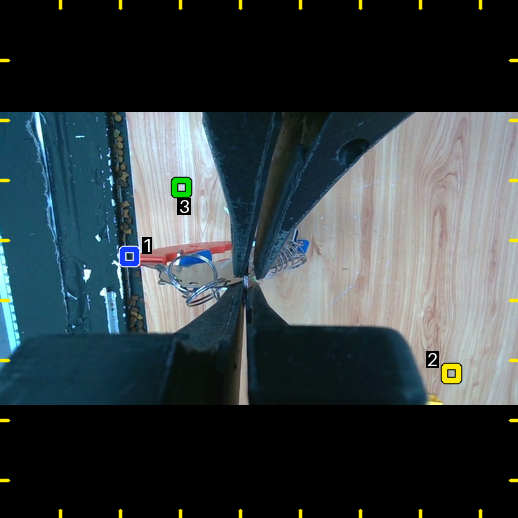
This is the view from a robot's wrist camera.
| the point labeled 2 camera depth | 14.3 inches |
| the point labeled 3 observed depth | 11.2 inches |
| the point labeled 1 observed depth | 11.8 inches |
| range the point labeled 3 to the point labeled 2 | 17.2 inches |
